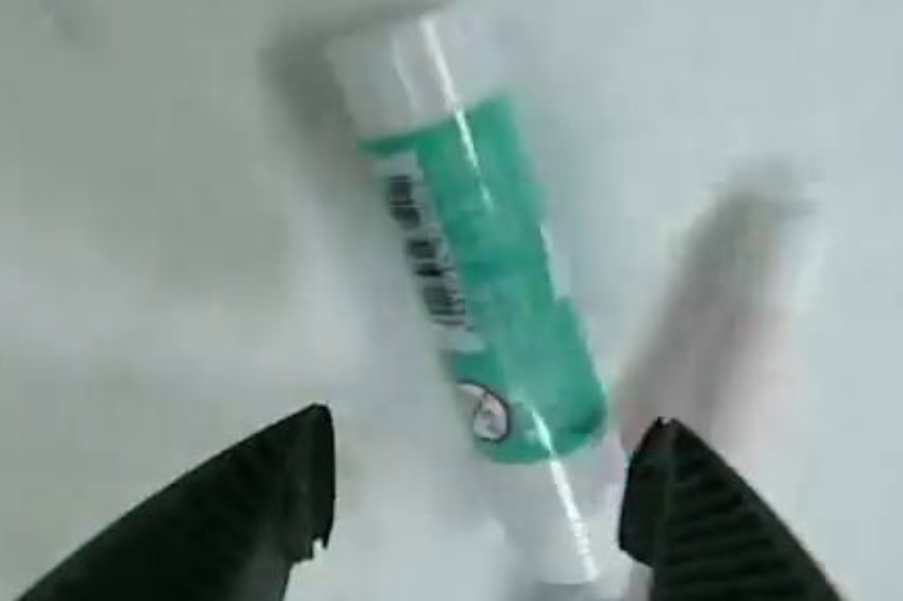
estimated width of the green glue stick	2.2 cm
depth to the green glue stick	13.2 cm
